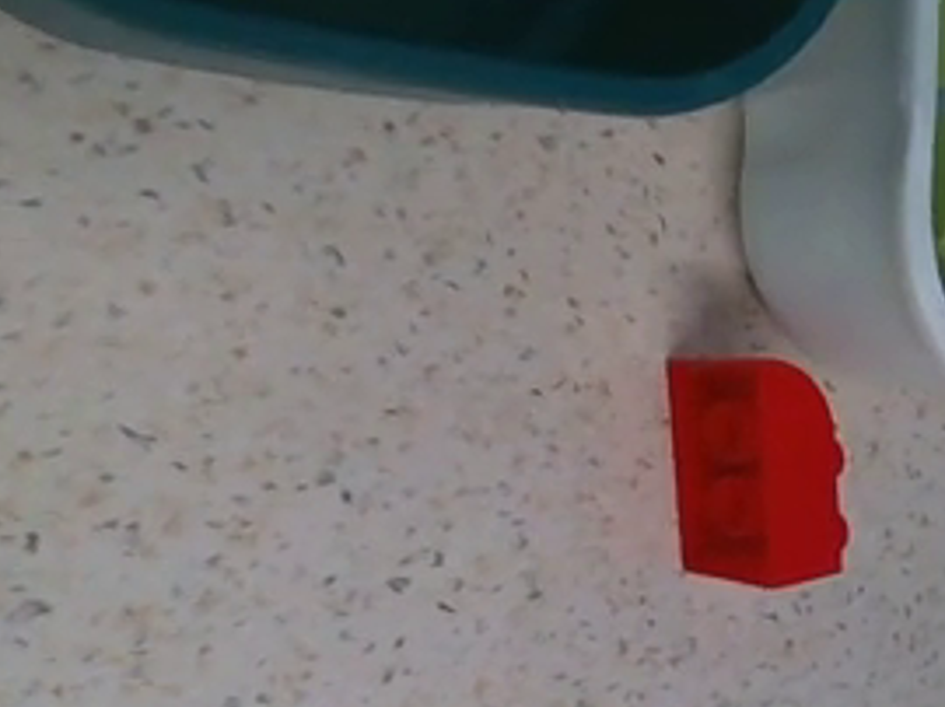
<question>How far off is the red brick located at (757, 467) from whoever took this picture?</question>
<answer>28.1 centimetres</answer>
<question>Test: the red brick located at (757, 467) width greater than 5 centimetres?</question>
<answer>nope</answer>
